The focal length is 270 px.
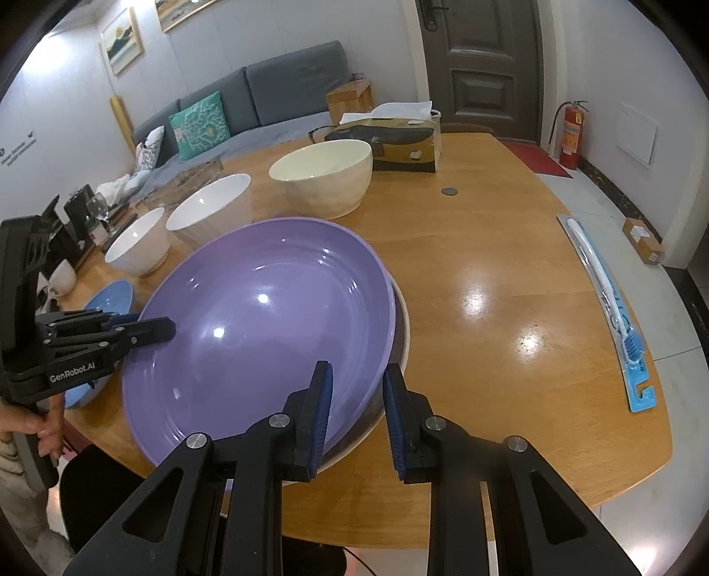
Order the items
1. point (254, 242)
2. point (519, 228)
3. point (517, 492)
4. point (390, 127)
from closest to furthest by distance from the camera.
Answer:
point (517, 492), point (254, 242), point (519, 228), point (390, 127)

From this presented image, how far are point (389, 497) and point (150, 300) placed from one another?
22.2 centimetres

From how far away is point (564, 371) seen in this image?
0.141 m

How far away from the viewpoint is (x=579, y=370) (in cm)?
13.7

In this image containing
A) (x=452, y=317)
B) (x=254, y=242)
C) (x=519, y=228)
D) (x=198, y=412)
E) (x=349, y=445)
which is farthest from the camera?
(x=519, y=228)

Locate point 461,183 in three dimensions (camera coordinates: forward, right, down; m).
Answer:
(0.308, 0.139, -0.153)

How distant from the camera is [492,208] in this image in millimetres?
264

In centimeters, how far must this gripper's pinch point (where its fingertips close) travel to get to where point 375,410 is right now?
1.9

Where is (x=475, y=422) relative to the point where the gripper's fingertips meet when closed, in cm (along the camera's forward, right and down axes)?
(0.8, 7.0, 3.5)

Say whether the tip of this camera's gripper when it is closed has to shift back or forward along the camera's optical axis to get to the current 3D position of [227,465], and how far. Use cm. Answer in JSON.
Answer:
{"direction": "back", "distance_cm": 6.6}

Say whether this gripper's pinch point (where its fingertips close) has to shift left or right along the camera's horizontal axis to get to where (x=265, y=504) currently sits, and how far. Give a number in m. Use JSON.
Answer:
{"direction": "left", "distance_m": 0.021}

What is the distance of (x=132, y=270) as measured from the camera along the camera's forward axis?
0.281 metres

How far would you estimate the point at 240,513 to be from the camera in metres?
0.042

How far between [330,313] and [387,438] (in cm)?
8.6

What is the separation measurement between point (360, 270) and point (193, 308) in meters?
0.142

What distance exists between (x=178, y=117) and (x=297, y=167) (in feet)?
5.756

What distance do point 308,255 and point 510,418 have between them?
0.590ft

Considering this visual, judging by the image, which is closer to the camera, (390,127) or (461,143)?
(390,127)

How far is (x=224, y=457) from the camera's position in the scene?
0.065 meters

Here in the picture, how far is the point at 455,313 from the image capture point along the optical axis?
18.9 cm

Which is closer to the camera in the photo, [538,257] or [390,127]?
[538,257]

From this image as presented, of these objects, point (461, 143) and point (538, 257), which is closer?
point (538, 257)

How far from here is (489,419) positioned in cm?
13.7

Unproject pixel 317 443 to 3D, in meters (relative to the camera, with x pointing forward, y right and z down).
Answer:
(0.077, -0.012, 0.045)

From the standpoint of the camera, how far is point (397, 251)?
24.2 centimetres

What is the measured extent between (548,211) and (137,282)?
1.836ft

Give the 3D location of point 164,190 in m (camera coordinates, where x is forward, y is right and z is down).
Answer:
(0.493, -0.451, -0.266)
